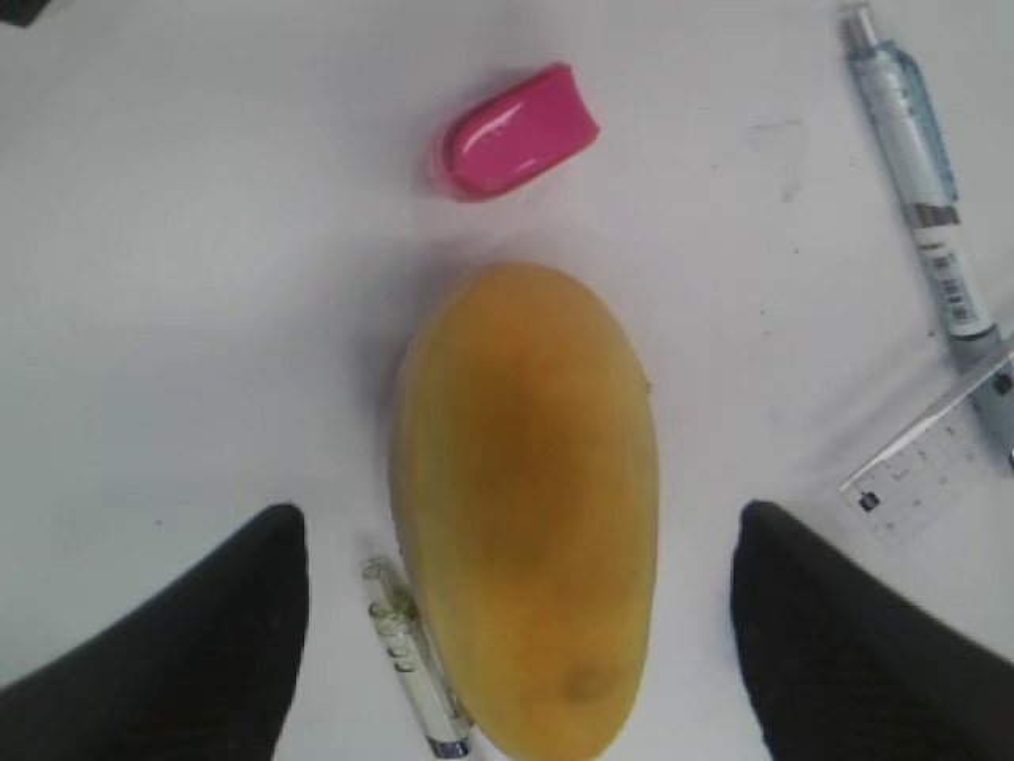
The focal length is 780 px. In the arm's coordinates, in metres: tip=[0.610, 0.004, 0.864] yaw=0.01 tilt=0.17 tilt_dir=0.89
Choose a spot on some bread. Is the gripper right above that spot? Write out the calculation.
Bread: pixel (531, 508)
Where the gripper would land: (502, 478)
Gap right in the picture ~ 0.006 m
Gap up in the picture ~ -0.006 m
Picture right, in the arm's axes = (cos(yaw), sin(yaw)) = (cos(0.01), sin(0.01)) = (1.000, 0.010)
Picture up, in the arm's axes = (-sin(yaw), cos(yaw)) = (-0.010, 1.000)
Move = gap right * picture right + gap up * picture up = 0.006 * (1.000, 0.010) + (-0.006) * (-0.010, 1.000) = (0.006, -0.006) m
New position = tip + move = (0.610, 0.004) + (0.006, -0.006) = (0.616, -0.002) m
Distance to move = sqrt(0.006**2 + (-0.006)**2) = 0.008 m
Lined up (within 0.02 m)? 0.008 < 0.02, so yes
